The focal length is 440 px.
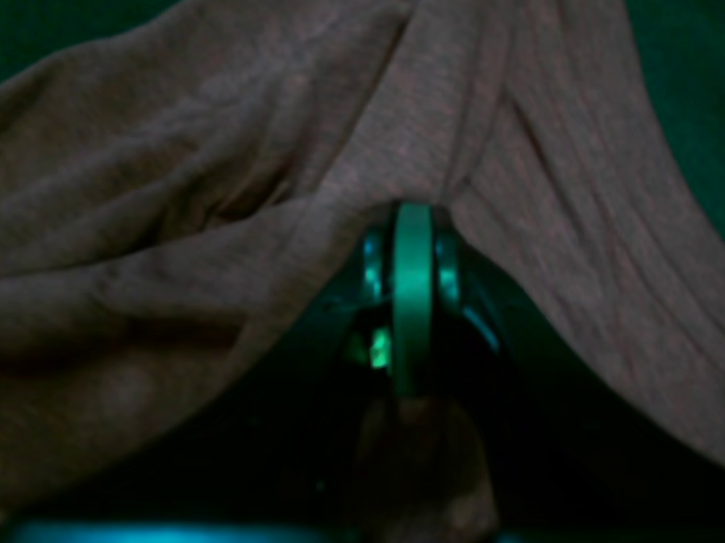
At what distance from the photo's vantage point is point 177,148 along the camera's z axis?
0.412 feet

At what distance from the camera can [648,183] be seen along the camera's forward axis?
11.5 centimetres

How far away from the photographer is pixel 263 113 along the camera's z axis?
0.12 metres

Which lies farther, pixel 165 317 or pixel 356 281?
pixel 165 317

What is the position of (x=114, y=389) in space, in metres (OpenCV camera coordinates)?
(-0.062, 0.030, 0.121)

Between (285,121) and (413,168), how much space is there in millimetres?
35

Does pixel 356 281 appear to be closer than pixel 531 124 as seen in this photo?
Yes

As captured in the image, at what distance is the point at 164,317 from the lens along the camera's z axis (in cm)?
11.4

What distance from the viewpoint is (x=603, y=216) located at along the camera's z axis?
0.12m

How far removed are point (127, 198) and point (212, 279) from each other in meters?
0.03

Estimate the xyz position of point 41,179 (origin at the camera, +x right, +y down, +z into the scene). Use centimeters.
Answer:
(-8.5, -2.5, 13.0)

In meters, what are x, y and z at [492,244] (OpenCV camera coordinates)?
(0.036, -0.007, 0.118)

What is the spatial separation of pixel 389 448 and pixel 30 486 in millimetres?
96

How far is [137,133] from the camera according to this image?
12.8 centimetres

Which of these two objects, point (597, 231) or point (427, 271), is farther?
point (597, 231)

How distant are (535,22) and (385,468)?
0.13 m

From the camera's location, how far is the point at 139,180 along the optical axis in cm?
12.7

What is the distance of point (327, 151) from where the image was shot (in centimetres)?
12.2

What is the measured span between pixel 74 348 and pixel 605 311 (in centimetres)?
13.7

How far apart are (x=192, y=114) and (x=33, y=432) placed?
9.3 centimetres

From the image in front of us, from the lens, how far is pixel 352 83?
0.12 metres
